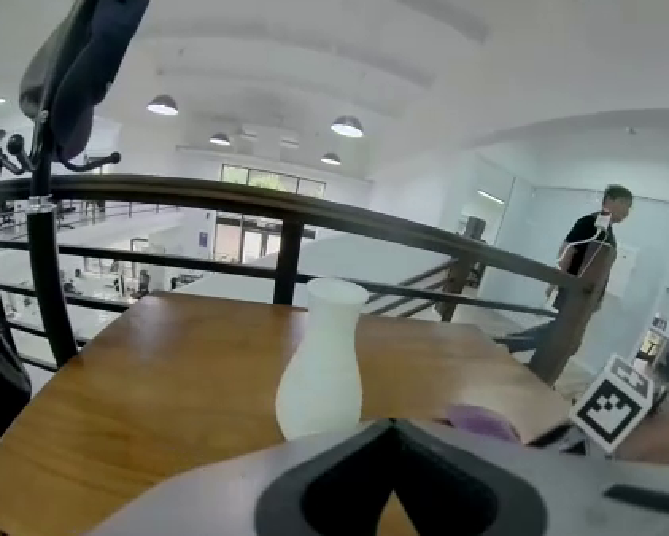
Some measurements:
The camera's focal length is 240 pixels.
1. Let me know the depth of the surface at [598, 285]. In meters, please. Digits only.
0.91
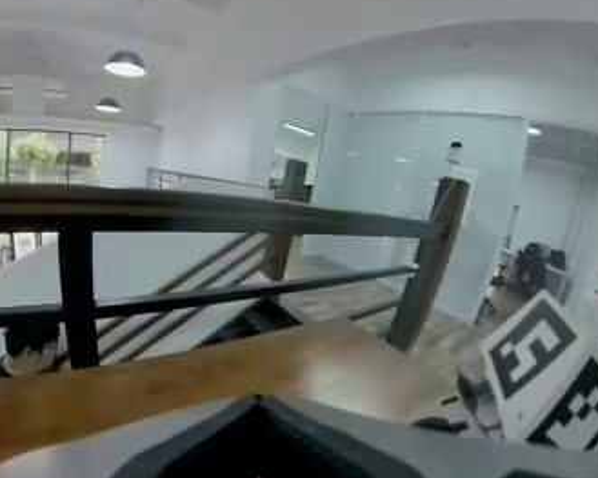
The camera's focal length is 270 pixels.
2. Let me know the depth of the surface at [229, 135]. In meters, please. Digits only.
3.35
